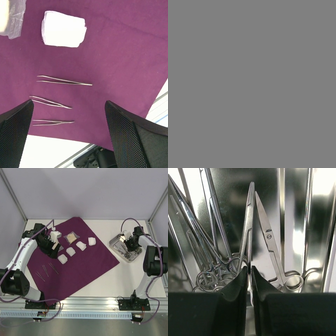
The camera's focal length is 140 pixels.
The horizontal offset in the image from the tool tip to the tweezers at pixel 64,80 is 1.2 centimetres to the left.
Seen from the camera, the tweezers at pixel 64,80 lies at a depth of 29.5 centimetres.
